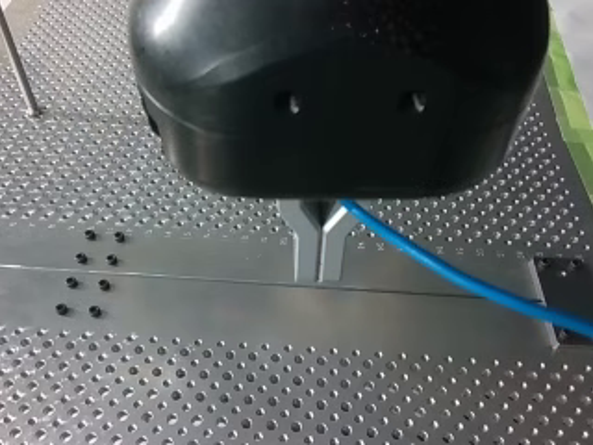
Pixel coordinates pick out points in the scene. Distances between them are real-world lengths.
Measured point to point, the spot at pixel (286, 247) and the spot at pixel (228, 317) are 10.0 centimeters apart.
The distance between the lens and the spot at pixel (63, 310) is 50.4 centimeters.
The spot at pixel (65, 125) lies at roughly 68.4 centimeters from the camera.
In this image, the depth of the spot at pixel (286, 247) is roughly 57.1 centimeters.
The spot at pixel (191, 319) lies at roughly 50.8 centimeters from the camera.
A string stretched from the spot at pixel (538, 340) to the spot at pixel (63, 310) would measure 42.9 centimeters.
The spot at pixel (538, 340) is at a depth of 51.2 centimeters.
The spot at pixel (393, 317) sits 52.1 centimeters from the camera.
